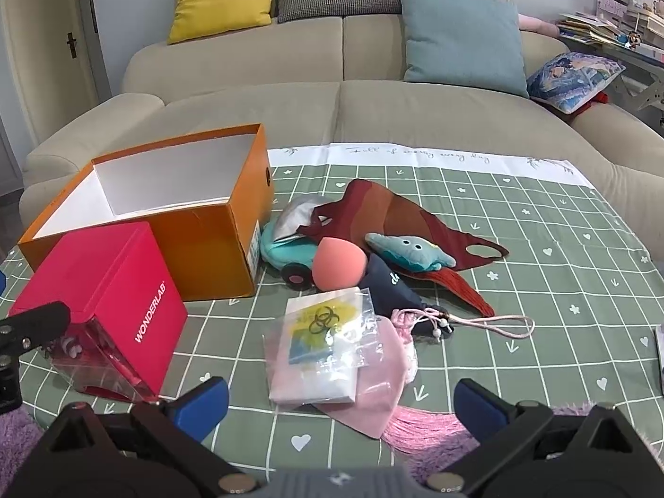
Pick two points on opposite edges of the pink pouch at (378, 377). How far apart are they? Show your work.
True size: about 7.5 cm
Opposite edges: (345, 424), (402, 343)
Apparent size = sqrt((402 - 345)^2 + (424 - 343)^2) = 99 px
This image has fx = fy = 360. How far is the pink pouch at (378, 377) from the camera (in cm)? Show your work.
Distance from the camera = focal length * true size / apparent size = 360 * 7.5 / 99 = 27.3 cm
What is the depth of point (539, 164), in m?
0.58
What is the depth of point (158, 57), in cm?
103.9
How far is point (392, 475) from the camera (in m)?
0.06
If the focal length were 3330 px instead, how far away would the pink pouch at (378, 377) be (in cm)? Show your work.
Distance from the camera = focal length * true size / apparent size = 3330 * 7.5 / 99 = 252.3 cm
